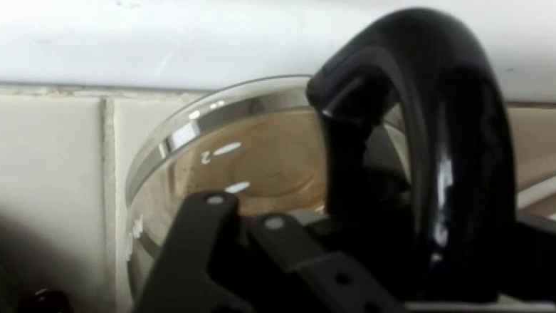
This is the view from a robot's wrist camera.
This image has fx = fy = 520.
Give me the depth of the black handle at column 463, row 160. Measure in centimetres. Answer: The depth is 10.4 centimetres.
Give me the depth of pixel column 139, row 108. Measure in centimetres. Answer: The depth is 20.9 centimetres.
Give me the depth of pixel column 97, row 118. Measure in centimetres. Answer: The depth is 20.8 centimetres.
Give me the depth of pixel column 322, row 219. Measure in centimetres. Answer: The depth is 13.0 centimetres.
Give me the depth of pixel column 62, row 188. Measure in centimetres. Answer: The depth is 22.6 centimetres.
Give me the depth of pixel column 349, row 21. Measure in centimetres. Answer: The depth is 20.7 centimetres.
